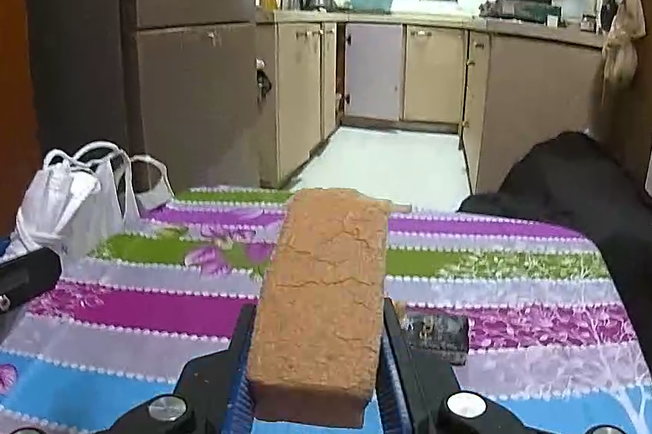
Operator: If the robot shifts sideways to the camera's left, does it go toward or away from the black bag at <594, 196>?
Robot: away from
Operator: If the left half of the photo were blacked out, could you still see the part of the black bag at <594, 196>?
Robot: yes
